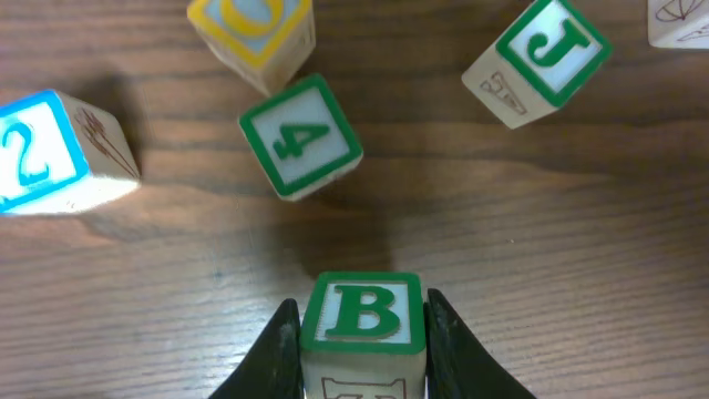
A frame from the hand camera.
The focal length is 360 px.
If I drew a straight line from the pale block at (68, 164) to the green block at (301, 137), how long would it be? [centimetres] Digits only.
7.1
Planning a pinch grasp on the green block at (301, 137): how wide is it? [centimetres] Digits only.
3.0
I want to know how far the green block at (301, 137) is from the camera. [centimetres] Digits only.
11.2
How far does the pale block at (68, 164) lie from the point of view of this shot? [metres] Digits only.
0.108
